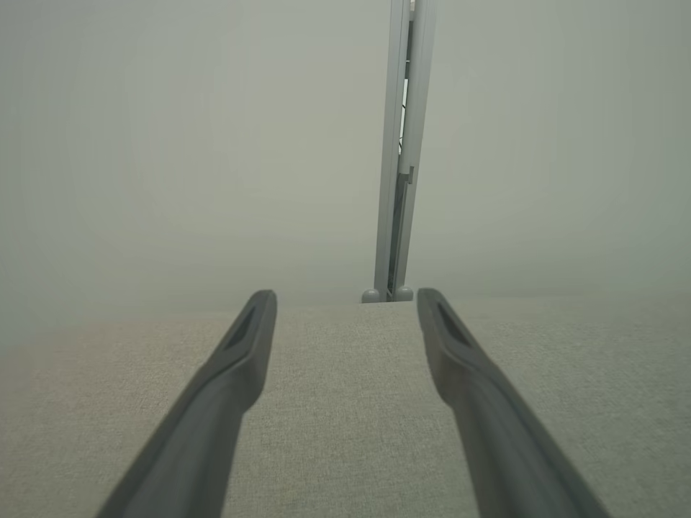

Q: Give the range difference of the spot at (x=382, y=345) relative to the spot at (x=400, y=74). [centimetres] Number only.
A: -25.1
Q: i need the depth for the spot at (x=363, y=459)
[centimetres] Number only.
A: 25.1
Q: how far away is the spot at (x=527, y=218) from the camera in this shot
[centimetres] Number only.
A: 75.7
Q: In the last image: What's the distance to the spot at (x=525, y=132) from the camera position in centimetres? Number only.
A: 68.8
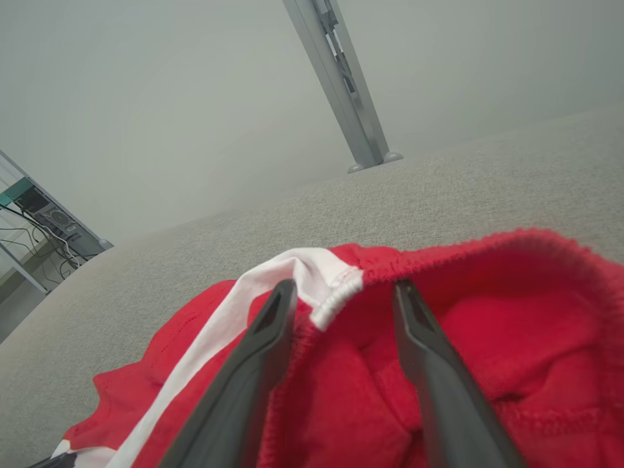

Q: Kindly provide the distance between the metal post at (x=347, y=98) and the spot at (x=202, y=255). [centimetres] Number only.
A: 40.1
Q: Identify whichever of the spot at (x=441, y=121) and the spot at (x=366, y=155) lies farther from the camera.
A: spot at (x=366, y=155)
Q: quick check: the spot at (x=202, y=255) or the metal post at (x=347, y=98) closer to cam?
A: spot at (x=202, y=255)
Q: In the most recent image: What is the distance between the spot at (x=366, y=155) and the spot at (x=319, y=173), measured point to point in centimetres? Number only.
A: 11.2
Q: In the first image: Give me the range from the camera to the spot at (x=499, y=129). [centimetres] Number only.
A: 68.5
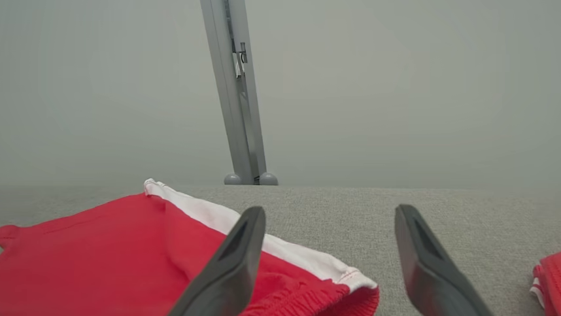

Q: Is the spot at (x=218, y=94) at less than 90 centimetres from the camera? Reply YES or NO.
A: YES
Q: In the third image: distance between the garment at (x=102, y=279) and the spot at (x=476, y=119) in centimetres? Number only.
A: 60.8
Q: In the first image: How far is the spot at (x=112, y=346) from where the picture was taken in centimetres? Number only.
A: 38.9
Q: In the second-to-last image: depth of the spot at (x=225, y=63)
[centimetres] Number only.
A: 62.0
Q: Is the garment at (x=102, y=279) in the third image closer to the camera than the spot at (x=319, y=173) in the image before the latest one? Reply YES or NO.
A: YES
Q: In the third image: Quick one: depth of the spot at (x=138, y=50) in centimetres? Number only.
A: 67.3
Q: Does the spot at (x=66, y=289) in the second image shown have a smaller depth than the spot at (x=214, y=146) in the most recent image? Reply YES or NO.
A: YES
